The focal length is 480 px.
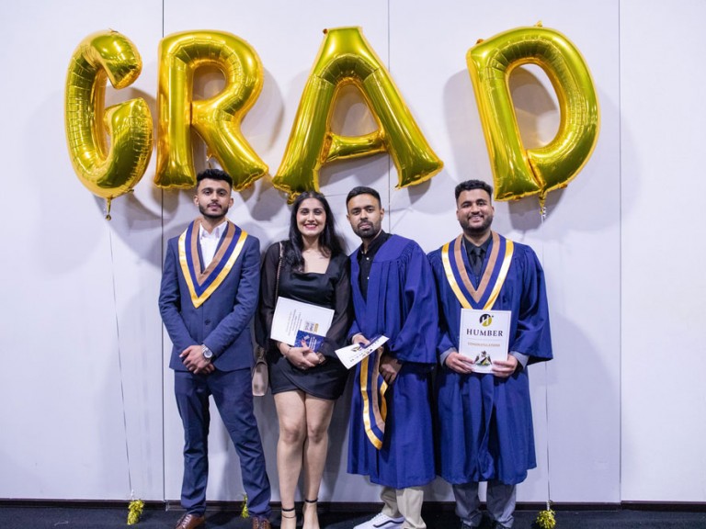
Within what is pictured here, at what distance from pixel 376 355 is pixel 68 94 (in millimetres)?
2103

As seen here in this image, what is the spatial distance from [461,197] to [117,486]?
2.49 m

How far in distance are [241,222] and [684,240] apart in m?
2.44

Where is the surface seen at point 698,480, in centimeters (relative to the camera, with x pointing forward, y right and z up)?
(262, 190, -119)

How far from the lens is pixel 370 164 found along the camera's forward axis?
2.63m

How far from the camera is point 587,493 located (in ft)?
8.57

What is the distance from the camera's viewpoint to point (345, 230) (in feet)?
8.63

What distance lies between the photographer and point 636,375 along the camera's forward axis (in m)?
2.62

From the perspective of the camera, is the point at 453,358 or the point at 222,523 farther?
the point at 222,523

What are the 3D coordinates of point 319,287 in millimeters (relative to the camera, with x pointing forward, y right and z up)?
(2240, -158, -110)

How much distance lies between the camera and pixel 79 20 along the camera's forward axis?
8.93 feet

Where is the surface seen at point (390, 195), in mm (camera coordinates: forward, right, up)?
(2623, 205, 382)

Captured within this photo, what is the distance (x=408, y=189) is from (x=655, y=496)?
2.17m

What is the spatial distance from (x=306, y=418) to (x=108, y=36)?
216 centimetres

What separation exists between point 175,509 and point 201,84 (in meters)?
2.40

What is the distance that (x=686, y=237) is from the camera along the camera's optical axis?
261 centimetres

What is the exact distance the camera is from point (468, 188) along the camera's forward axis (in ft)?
7.15

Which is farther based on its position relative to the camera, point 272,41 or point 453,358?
point 272,41

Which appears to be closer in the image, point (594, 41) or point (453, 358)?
point (453, 358)

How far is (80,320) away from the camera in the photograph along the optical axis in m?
2.75

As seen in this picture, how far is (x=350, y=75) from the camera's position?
8.19ft
